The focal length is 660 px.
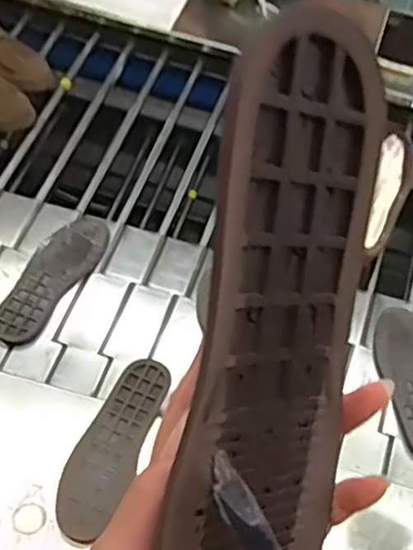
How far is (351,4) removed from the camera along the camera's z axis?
5.275ft

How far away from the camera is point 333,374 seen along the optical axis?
238mm

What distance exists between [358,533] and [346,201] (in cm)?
60.1

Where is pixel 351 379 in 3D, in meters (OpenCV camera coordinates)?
(0.203, 0.148, 0.909)

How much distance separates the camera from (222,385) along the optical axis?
8.16 inches

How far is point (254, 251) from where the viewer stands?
210mm

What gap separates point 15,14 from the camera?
141.5cm

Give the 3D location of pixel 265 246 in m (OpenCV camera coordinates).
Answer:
(0.018, -0.007, 0.209)

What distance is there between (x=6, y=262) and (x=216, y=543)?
0.853 m

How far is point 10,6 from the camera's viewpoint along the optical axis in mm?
1410

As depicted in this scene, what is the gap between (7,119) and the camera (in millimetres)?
1209

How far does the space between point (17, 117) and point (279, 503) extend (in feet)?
3.533

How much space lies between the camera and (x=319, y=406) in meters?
0.238

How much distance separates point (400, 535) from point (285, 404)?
57.7cm

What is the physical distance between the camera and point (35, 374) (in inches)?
34.69

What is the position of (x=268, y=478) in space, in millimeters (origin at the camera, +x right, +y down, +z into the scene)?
(22, 73, 227)
